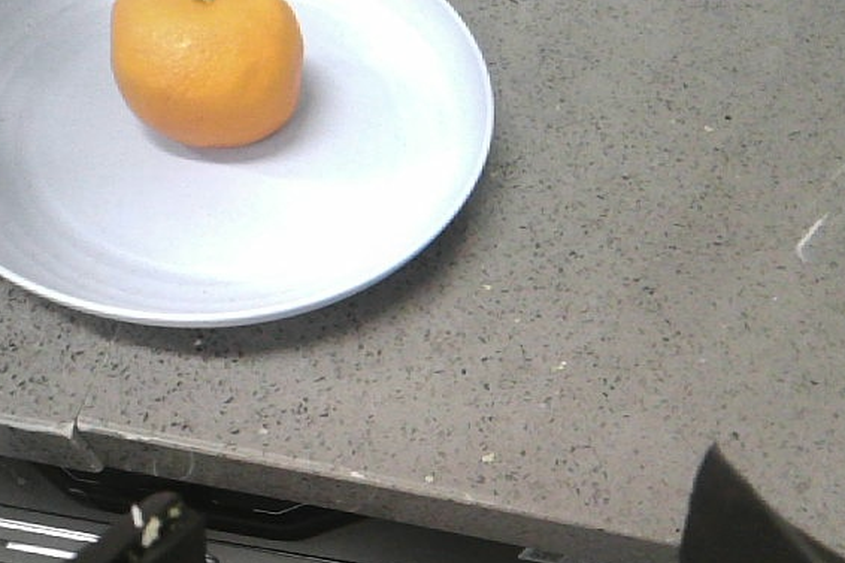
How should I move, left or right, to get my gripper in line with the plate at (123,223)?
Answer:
Left
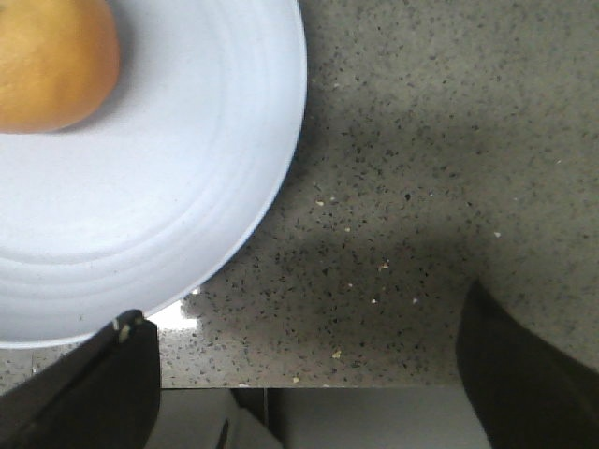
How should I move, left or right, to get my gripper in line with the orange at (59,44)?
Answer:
Left
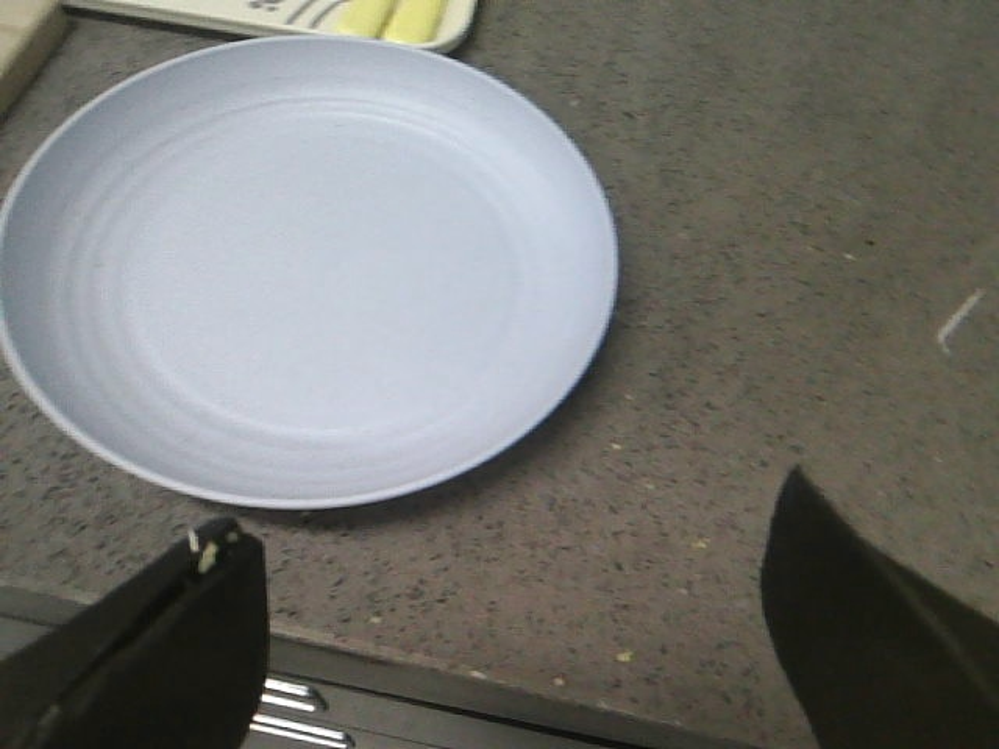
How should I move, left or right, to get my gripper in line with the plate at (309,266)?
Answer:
Left
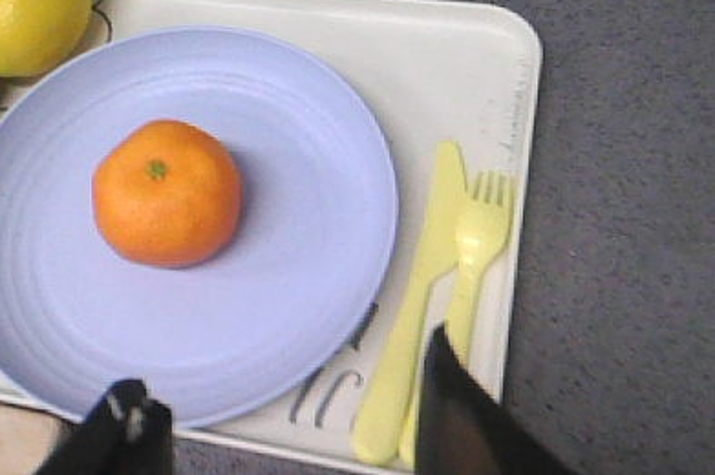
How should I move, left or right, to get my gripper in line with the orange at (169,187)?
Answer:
Left
